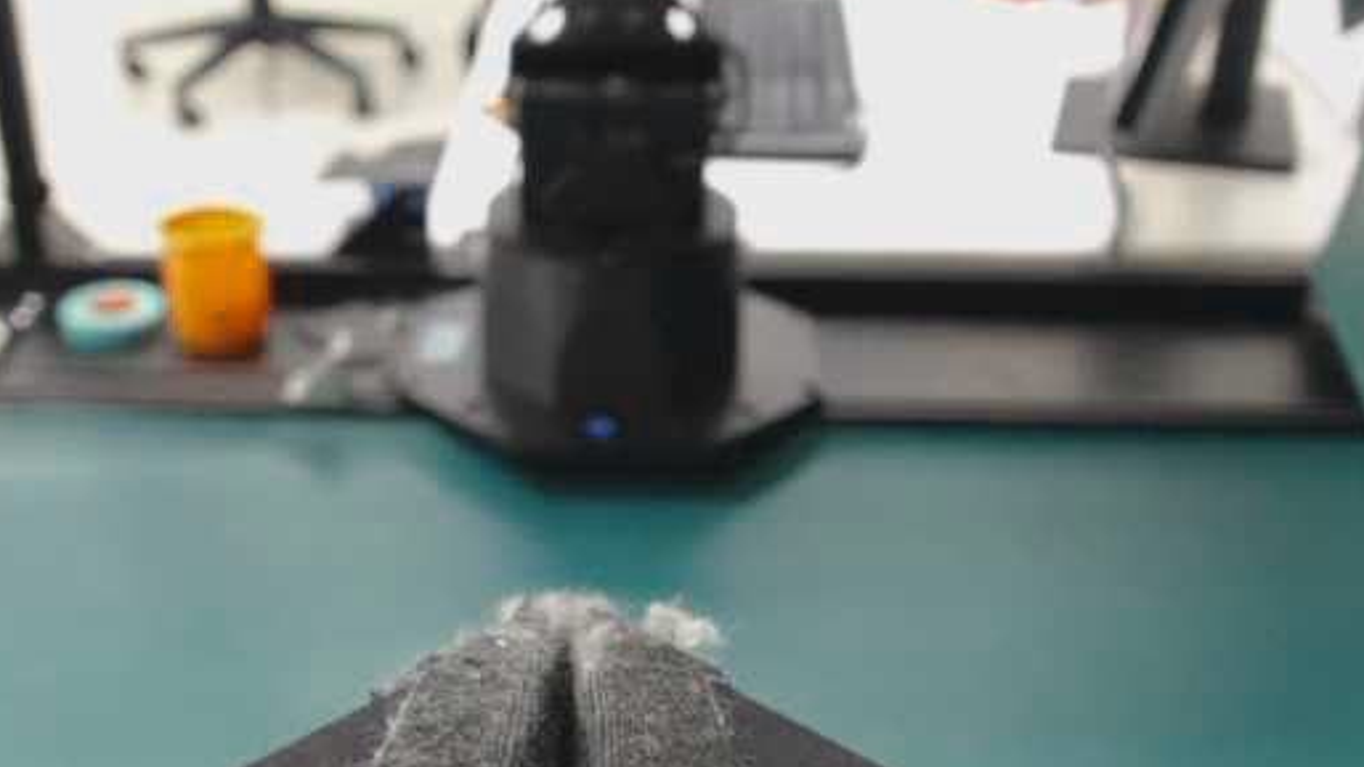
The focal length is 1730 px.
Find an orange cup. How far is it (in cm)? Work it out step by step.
Pixel: (216, 272)
Endpoints: (165, 282), (269, 282)
Apparent span = 269 - 165 = 104 px
Actual span ≈ 5.1 cm
Depth = focal length * actual span / apparent span = 1730 * 5.1 / 104 = 84.8 cm
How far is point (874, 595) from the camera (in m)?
0.702
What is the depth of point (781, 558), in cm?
72.5
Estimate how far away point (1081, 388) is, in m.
0.864
